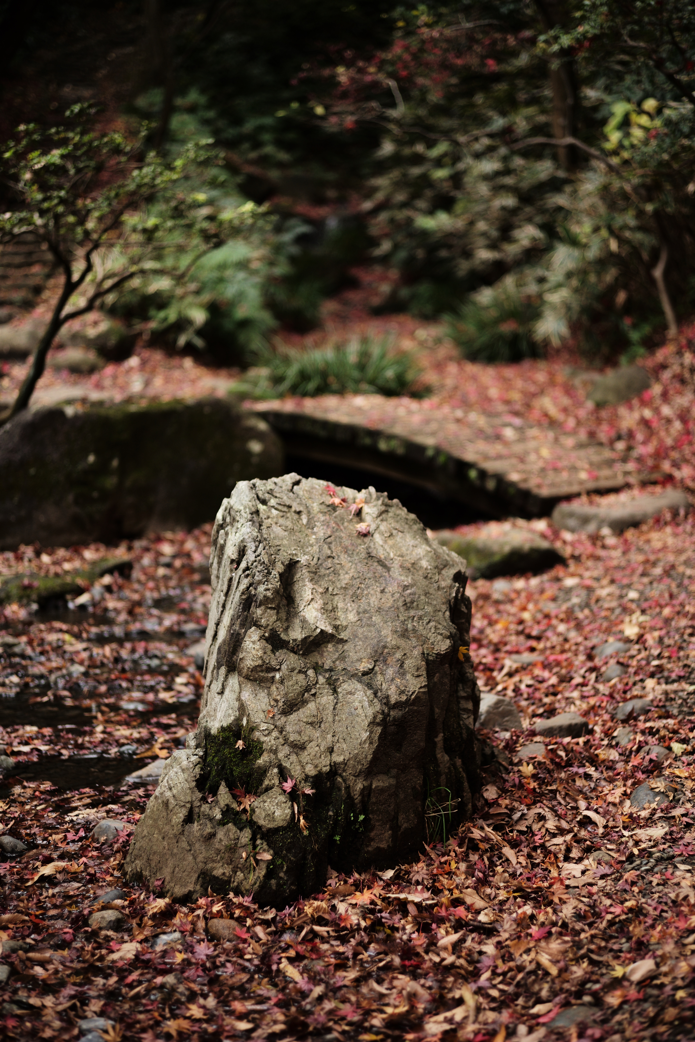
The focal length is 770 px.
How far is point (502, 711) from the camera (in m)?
3.867
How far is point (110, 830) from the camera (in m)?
3.154
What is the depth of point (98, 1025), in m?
2.223
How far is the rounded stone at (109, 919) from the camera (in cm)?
264.6
